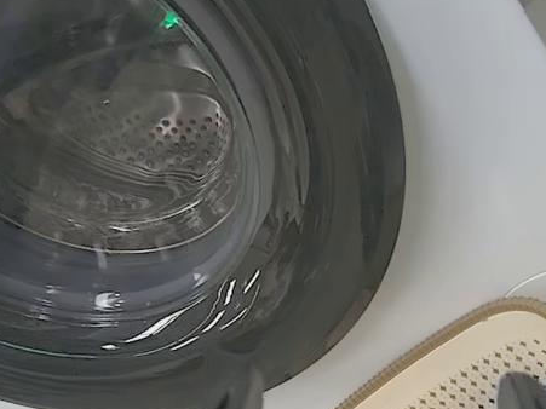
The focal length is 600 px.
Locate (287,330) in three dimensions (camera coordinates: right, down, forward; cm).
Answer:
(1.1, 9.7, 45.3)

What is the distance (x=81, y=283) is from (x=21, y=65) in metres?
0.179

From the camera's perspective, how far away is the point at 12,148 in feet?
1.588

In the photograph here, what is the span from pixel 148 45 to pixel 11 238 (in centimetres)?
21.0

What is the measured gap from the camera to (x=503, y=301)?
0.464m

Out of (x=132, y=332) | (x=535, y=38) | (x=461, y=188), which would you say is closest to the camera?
(x=535, y=38)

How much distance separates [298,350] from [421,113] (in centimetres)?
20.3

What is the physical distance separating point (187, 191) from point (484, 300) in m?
0.259

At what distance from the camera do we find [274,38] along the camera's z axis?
0.347 meters

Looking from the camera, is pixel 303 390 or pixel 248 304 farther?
pixel 303 390

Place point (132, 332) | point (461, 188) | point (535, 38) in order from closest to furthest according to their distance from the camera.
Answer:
point (535, 38) → point (461, 188) → point (132, 332)

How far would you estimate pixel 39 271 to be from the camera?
0.522m

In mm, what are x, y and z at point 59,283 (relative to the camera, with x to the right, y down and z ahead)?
(-176, 68, 523)

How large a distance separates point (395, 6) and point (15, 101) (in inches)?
10.75

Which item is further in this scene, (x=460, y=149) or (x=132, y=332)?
(x=132, y=332)

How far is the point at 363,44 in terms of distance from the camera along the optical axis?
327 mm

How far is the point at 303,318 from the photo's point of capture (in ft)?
1.458

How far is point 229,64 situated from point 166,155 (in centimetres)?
12.1

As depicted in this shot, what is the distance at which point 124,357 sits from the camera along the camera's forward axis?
501mm

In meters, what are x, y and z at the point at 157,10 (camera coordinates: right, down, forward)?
(-0.066, -0.113, 0.387)

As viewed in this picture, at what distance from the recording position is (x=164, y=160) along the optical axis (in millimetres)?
479

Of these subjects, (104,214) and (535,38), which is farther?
(104,214)

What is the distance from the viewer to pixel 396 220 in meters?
0.388
